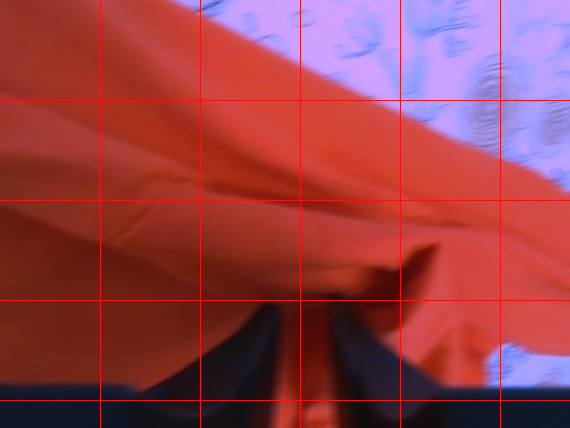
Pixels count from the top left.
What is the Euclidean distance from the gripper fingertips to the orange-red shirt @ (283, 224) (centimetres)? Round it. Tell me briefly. Roughly 3 cm.
